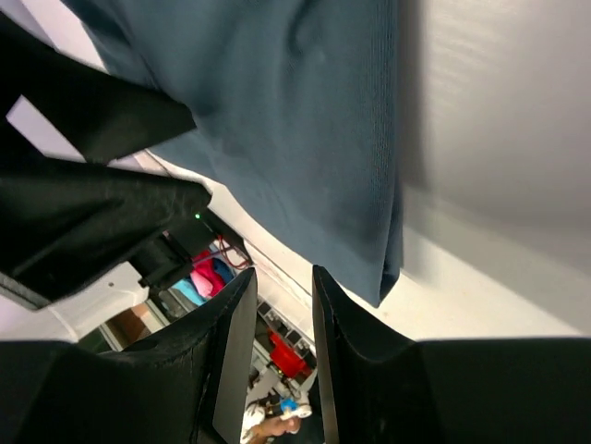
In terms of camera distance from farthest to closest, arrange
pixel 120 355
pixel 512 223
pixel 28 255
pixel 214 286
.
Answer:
pixel 214 286
pixel 28 255
pixel 512 223
pixel 120 355

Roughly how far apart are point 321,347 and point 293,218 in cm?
13.7

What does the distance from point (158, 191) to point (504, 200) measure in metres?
0.128

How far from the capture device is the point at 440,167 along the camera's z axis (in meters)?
0.123

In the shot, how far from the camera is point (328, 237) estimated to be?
205 millimetres

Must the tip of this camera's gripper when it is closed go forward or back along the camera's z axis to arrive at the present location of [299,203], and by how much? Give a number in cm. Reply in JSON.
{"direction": "forward", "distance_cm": 5.3}

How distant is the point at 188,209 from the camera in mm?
162

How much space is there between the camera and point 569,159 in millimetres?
88

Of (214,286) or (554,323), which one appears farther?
(214,286)

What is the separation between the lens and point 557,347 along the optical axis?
0.033 metres

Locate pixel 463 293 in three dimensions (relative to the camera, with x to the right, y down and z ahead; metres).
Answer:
(0.079, 0.033, 0.173)

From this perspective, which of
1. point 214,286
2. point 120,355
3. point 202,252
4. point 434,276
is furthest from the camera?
point 214,286

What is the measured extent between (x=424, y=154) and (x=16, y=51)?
19.4 centimetres

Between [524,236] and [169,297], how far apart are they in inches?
100.93

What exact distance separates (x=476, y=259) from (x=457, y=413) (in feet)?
0.427

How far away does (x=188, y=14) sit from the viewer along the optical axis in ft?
0.474

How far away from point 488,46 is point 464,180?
46 millimetres

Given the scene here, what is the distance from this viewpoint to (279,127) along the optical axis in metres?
0.162

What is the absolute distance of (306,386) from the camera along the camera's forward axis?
1.243 metres

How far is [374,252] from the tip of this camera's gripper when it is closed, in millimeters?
51

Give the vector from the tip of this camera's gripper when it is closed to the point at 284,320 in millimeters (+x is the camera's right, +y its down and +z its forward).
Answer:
(-28, 232, 812)

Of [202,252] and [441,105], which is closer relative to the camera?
[441,105]

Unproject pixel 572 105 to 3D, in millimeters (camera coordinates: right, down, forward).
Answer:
(61, -26, 79)

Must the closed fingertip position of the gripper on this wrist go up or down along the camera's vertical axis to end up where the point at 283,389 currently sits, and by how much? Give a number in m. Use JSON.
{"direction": "down", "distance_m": 0.518}

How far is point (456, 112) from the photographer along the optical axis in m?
0.102

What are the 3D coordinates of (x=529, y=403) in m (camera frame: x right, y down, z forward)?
(0.019, 0.015, 0.030)

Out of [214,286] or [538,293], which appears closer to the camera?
[538,293]
